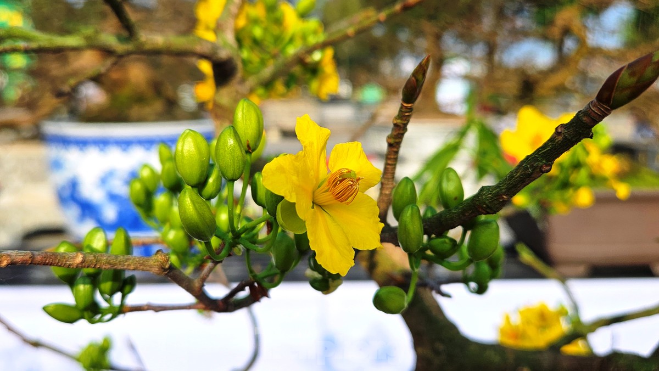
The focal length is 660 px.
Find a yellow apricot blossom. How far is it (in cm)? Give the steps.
Location: (328, 195)
Endpoints: (297, 117), (353, 263)
Span in the image = √((353 − 297)² + (263 − 117)²) = 156 px
Actual span ≈ 3.9 cm
Distance from the camera = focal length × actual span ÷ span in the image = 660 × 3.9 ÷ 156 = 16.5 cm
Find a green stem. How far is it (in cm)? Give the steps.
Location: (244, 183)
Endpoints: (238, 219), (250, 152)
Span in the image = √((250 − 238)² + (219 − 152)²) = 68 px
Actual span ≈ 1.8 cm
Distance from the camera = focal length × actual span ÷ span in the image = 660 × 1.8 ÷ 68 = 17.5 cm
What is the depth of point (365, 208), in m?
0.166
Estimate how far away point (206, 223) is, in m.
0.157
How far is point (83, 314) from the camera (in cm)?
19.0
